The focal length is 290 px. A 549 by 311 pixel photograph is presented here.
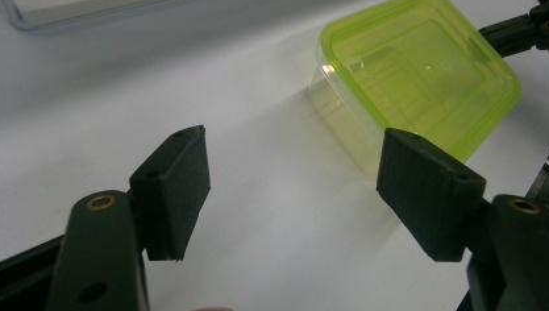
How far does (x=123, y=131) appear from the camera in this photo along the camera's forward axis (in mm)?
153

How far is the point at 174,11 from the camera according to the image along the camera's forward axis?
19.4 centimetres

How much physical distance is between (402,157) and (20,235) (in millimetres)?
157

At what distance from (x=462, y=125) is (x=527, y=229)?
144 mm

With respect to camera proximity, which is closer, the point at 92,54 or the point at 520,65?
the point at 92,54

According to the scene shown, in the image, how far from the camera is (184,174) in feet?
0.282

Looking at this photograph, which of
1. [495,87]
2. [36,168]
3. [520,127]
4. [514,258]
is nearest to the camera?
[514,258]

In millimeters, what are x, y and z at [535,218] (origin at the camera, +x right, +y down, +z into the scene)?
(61, 15, 66)

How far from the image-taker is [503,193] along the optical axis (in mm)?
237

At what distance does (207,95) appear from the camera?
0.584 feet

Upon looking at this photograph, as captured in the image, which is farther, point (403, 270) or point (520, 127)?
point (520, 127)

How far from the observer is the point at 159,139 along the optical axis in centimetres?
15.7

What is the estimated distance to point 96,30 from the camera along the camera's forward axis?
0.556 ft

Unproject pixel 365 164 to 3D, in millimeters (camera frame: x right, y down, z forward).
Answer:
(63, 6, 199)

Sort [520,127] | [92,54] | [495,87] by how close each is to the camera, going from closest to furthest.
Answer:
[92,54] → [495,87] → [520,127]

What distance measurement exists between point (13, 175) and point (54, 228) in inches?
1.23

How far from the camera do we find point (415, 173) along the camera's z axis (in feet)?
0.290

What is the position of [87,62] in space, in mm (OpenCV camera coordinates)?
(-106, -53, 160)

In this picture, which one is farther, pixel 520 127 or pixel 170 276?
pixel 520 127

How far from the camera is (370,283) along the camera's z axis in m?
0.166

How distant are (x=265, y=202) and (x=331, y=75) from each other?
82mm

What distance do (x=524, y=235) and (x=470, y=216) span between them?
0.015m

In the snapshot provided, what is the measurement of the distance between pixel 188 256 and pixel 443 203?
114 mm
